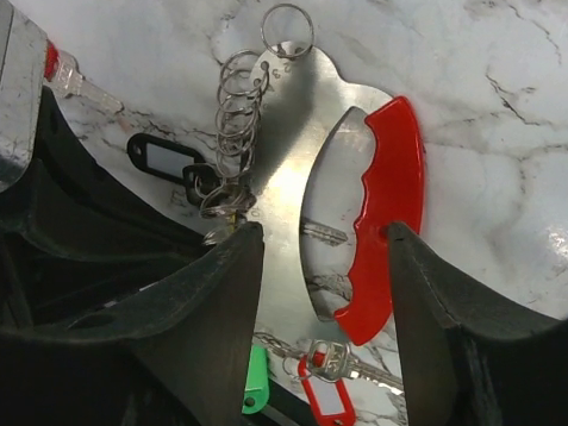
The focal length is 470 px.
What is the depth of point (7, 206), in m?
0.123
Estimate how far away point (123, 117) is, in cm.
24.8
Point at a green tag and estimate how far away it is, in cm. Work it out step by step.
Pixel: (256, 393)
Opposite edges: (254, 412), (262, 347)
Apparent size = sqrt((262 - 254)^2 + (412 - 347)^2) = 65 px
Physical size: about 3.7 cm
Distance = focal length * physical size / apparent size = 470 * 3.7 / 65 = 26.8 cm
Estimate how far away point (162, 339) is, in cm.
6.7
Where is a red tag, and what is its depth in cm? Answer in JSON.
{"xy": [332, 411], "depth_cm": 25.3}
